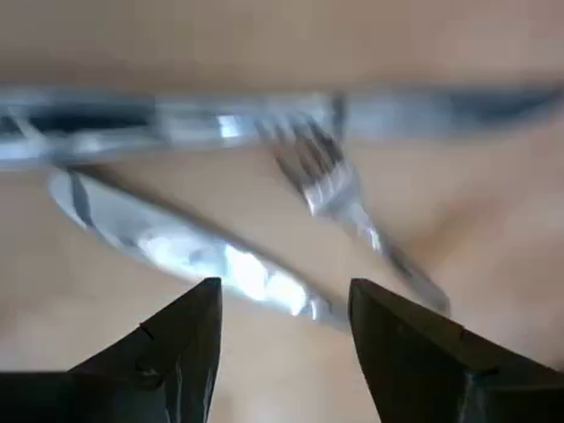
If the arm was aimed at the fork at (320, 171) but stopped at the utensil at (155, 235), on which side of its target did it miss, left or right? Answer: left
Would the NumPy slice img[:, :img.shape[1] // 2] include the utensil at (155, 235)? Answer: yes
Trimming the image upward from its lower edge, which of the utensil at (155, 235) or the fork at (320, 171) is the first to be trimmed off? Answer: the utensil
